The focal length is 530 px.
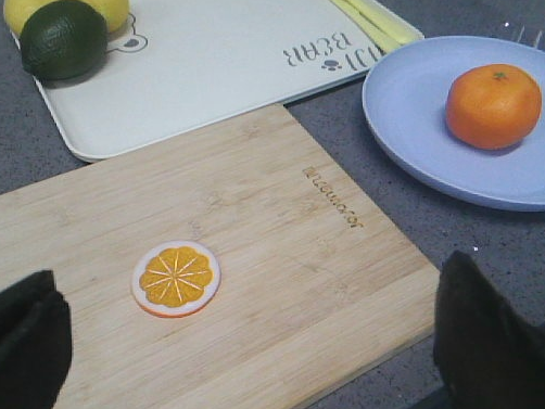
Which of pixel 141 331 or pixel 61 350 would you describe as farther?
pixel 141 331

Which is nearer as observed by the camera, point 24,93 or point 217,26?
point 24,93

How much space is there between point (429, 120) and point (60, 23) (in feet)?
1.113

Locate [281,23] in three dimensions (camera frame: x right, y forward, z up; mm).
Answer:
(10, 594, 202)

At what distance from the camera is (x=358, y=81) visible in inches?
20.77

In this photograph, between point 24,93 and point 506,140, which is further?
point 24,93

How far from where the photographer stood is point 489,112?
16.53 inches

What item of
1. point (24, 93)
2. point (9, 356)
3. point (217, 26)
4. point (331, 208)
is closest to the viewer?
point (9, 356)

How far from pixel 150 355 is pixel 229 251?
87 mm

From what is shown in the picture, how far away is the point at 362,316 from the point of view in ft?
1.099

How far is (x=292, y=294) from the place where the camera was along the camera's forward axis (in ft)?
1.128

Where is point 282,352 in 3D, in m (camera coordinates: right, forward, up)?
(0.006, 0.318, -0.088)

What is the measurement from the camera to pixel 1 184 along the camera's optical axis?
42.0 cm

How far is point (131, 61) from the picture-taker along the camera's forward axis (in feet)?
1.766

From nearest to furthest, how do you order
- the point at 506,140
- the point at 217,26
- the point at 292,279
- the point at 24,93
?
the point at 292,279, the point at 506,140, the point at 24,93, the point at 217,26

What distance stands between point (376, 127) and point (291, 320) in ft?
0.662

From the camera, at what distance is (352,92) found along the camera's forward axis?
51.5 cm

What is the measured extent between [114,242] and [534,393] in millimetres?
327

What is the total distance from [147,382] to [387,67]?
353 millimetres

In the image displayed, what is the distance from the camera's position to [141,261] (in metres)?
0.353

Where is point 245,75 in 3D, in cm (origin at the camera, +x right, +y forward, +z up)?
(-2.6, 52.5, 12.8)

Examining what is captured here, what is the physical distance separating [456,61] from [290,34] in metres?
0.176

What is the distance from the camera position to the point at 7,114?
0.479 meters
